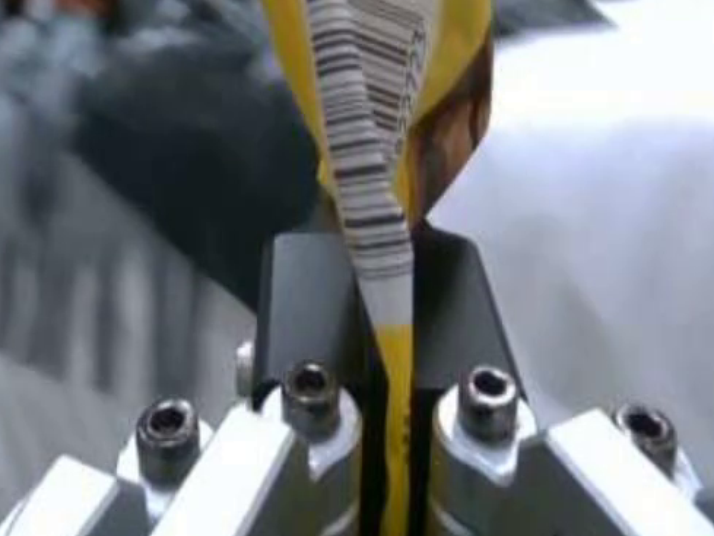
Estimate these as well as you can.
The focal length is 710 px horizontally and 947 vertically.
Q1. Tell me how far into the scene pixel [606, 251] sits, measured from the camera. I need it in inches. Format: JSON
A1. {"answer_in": 10.6}

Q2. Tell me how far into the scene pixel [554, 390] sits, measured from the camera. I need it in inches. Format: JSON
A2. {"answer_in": 10.8}

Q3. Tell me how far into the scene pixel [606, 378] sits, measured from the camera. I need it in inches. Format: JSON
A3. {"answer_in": 10.6}

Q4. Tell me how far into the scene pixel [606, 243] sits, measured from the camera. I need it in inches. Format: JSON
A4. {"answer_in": 10.6}

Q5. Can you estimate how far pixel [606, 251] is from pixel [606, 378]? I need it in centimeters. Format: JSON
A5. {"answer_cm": 3.5}

